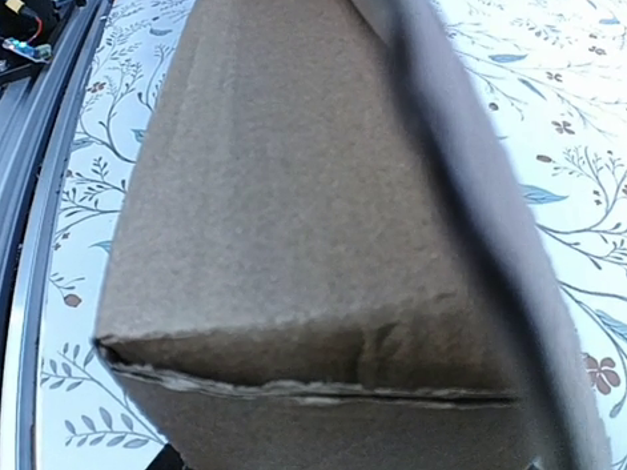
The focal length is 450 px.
Expressed in the hand's own frame, the displacement to the cardboard @ (293, 324) is 5 mm to the left, 55 mm up and 28 mm back.
